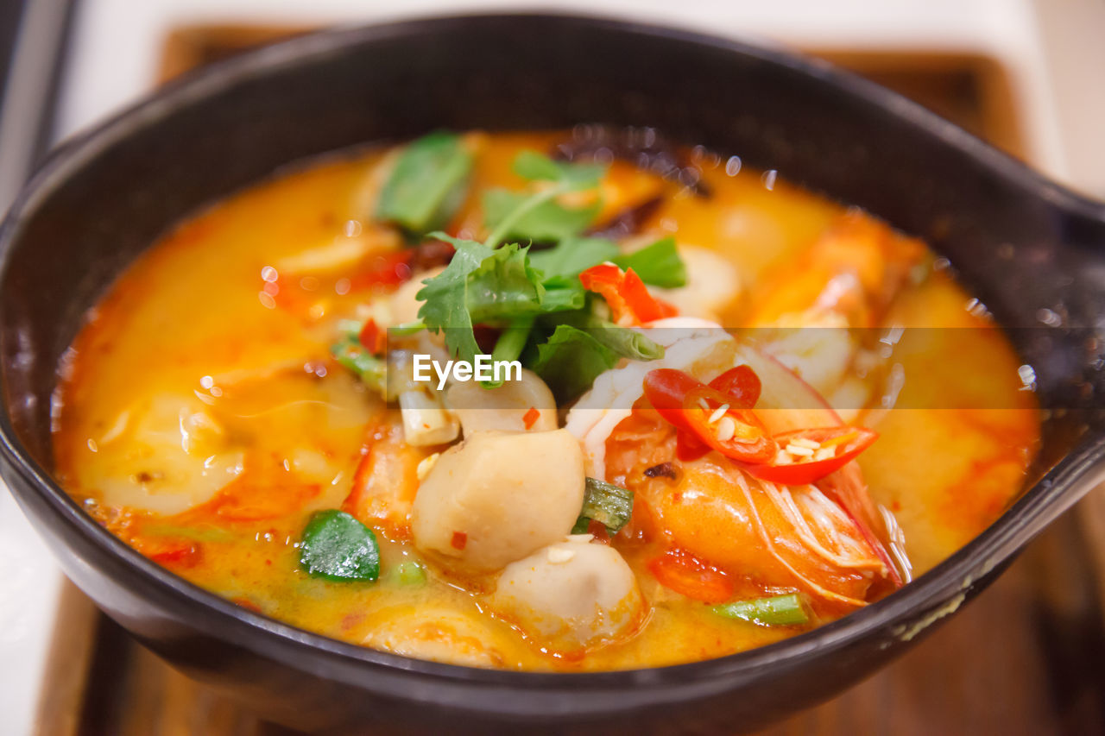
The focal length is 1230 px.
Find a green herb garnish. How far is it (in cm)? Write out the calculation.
Position in the image: (529, 286)
Endpoints: (334, 346), (672, 243)
Size in the image = sqrt((672 - 334)**2 + (346 - 243)**2) = 353 px
Physical size ~ 5.5 cm
Depth = focal length * physical size / size in the image = 1230 * 5.5 / 353 = 19.2 cm
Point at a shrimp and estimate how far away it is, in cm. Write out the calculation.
Position in the image: (758, 519)
Endpoints: (606, 453), (899, 581)
Size in the image = sqrt((899 - 606)**2 + (581 - 453)**2) = 320 px
Physical size ~ 4.9 cm
Depth = focal length * physical size / size in the image = 1230 * 4.9 / 320 = 18.8 cm
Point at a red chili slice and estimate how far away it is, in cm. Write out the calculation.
Position in the image: (817, 468)
Endpoints: (756, 476), (876, 432)
Size in the image = sqrt((876 - 756)**2 + (476 - 432)**2) = 128 px
Physical size ~ 1.9 cm
Depth = focal length * physical size / size in the image = 1230 * 1.9 / 128 = 18.3 cm
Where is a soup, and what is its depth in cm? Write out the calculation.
Position in the image: (545, 400)
Endpoints: (61, 393), (1036, 413)
Size in the image = sqrt((1036 - 61)**2 + (413 - 393)**2) = 975 px
Physical size ~ 15.9 cm
Depth = focal length * physical size / size in the image = 1230 * 15.9 / 975 = 20.1 cm
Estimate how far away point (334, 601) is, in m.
0.185
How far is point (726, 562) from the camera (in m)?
0.188
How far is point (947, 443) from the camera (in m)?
0.212
